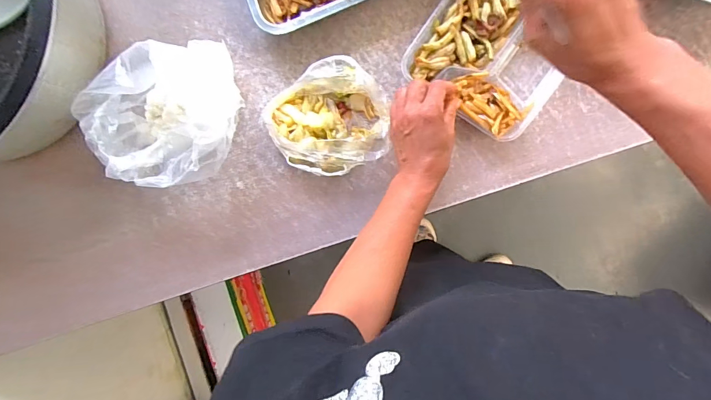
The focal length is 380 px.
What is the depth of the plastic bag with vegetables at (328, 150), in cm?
50.3
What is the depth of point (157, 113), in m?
0.438
